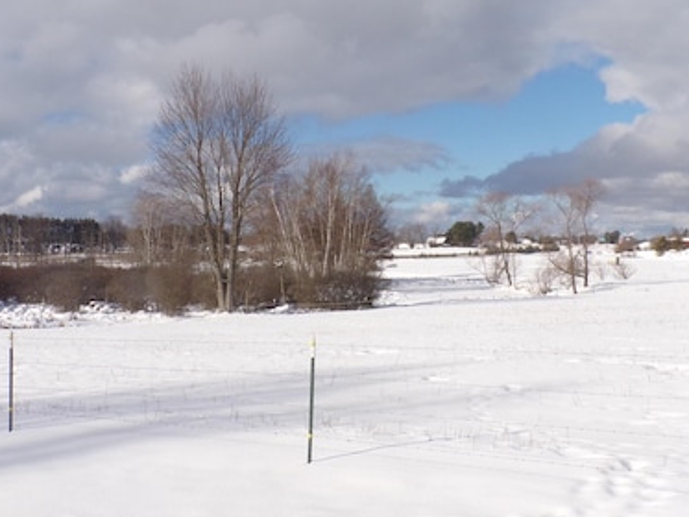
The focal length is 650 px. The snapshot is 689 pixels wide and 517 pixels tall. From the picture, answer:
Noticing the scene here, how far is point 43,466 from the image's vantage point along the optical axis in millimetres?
7307

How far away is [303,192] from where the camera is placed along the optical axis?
43289mm

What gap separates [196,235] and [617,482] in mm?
35425

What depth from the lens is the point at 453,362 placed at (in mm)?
15400

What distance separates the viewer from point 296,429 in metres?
8.87

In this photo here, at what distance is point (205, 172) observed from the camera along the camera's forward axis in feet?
114

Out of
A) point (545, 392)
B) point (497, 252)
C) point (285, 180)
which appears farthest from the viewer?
point (497, 252)

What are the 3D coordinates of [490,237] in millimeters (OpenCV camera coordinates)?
(14274, -2084, 62627)

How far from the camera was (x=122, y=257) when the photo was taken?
2518 inches

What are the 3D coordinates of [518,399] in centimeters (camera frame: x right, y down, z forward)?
(294, 239, 1073)

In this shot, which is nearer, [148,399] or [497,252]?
[148,399]

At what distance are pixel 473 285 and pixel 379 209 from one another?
16.4 m

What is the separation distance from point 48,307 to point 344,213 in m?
18.2

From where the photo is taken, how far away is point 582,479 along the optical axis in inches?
248

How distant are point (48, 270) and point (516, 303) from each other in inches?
1115

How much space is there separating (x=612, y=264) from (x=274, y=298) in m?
38.6

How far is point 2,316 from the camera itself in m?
36.4

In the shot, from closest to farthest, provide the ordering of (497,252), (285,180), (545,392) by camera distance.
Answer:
(545,392), (285,180), (497,252)

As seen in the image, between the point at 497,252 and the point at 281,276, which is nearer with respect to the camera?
the point at 281,276

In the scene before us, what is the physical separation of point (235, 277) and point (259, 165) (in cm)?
635

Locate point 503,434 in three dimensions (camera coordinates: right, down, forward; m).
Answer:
(2.07, 2.29, 8.26)

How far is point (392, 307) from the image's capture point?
36209mm

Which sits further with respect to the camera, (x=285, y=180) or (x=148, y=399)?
(x=285, y=180)
